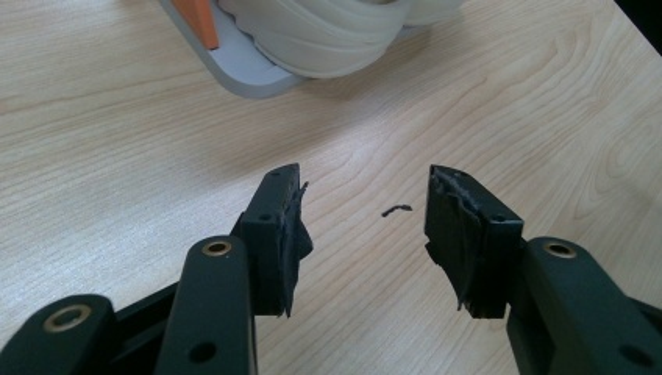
the small dark scrap camera distance: 0.203 m
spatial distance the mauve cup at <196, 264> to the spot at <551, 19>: Mauve cup not found
excess range of the spot at <277, 88> relative to the spot at <224, 353>: 0.144 m
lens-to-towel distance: No towel in this image
